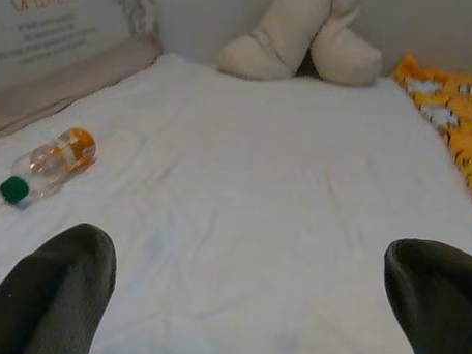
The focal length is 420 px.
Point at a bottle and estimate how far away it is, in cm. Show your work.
Pixel: (40, 172)
Edge pixels: (37, 148), (59, 188)
Span in pixels = √((59 - 37)² + (188 - 148)²) = 46 px
Real span ≈ 6.3 cm
Distance from the camera = focal length × real span / span in pixels = 420 × 6.3 / 46 = 57.5 cm
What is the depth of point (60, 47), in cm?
93.4
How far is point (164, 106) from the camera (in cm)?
91.1
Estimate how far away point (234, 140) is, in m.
0.763
